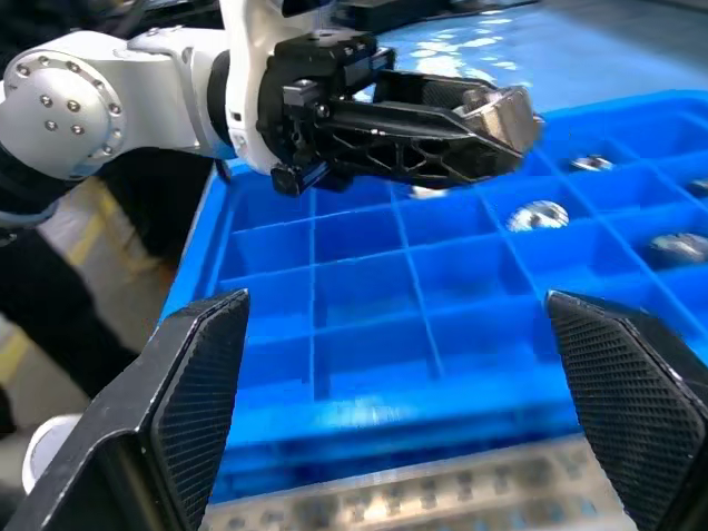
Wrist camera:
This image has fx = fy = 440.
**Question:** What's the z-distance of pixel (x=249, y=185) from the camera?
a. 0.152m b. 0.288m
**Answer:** b

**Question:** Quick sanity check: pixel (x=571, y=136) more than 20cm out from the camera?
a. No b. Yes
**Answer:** b

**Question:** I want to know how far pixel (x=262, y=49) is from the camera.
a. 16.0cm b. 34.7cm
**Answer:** a

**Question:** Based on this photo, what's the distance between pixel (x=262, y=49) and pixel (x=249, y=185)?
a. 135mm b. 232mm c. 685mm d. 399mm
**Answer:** a

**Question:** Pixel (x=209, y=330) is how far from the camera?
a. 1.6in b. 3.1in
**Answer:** b

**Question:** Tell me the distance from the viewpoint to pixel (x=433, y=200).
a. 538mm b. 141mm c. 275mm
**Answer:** c

